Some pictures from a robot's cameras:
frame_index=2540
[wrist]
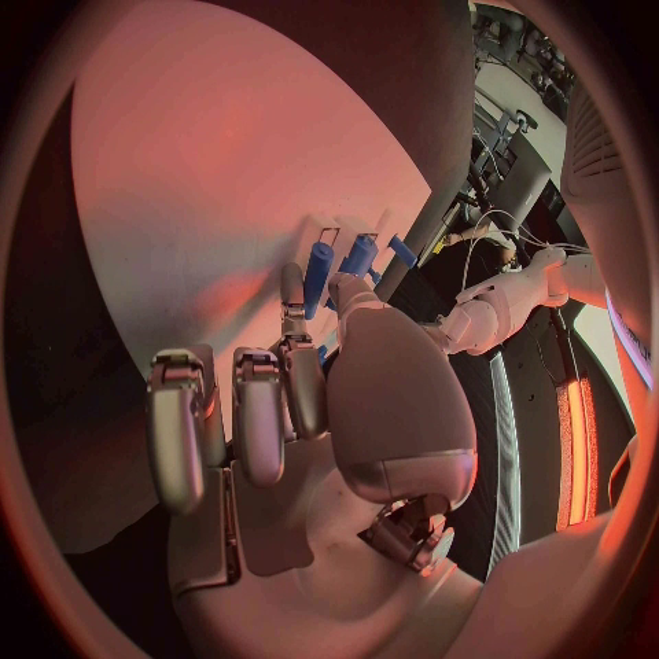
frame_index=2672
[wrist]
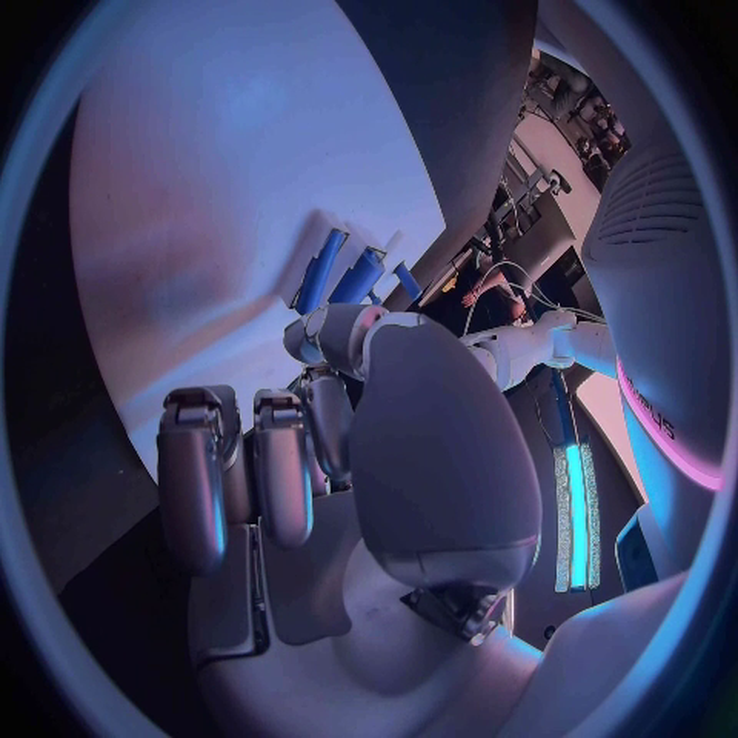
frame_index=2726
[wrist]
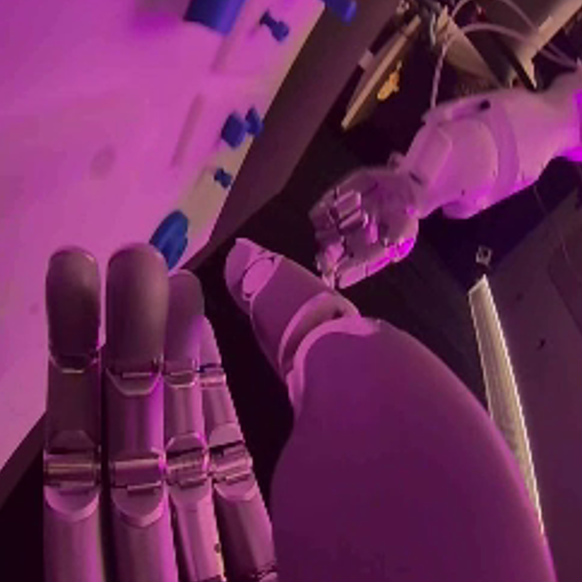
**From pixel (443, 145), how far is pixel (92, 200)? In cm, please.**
32.4 centimeters.

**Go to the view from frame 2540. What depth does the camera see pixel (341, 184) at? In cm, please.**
10.8 centimeters.

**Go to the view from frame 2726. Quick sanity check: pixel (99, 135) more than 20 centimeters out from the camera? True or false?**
False.

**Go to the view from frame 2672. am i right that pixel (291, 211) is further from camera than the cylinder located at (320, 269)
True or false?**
False.

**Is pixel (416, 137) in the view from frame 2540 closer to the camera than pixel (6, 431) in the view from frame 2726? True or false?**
True.

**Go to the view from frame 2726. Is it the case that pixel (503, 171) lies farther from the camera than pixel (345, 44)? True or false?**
False.

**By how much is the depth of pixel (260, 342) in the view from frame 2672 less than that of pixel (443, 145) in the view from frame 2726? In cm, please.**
16.6 centimeters.

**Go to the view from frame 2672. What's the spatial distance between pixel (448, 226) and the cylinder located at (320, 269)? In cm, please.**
29.7 centimeters.

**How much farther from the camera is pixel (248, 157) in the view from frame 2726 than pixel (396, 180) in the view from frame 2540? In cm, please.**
26.3 centimeters.

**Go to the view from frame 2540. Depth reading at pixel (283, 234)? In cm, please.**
10.2 centimeters.

